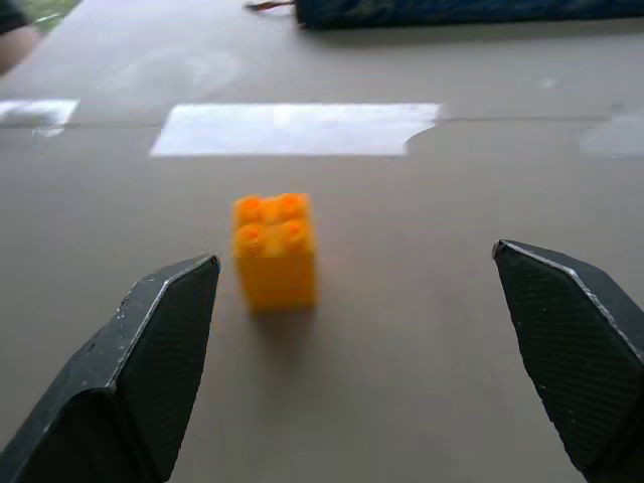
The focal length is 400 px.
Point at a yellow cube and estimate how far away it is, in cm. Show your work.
Location: (274, 238)
Edges: (232, 255), (314, 250)
Span in the image = sqrt((314 - 232)^2 + (255 - 250)^2) = 82 px
Physical span ≈ 3.1 cm
Depth = focal length * physical span / span in the image = 400 * 3.1 / 82 = 15.1 cm
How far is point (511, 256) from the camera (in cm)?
9.5
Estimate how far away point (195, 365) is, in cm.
8.3
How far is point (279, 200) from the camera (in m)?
0.16
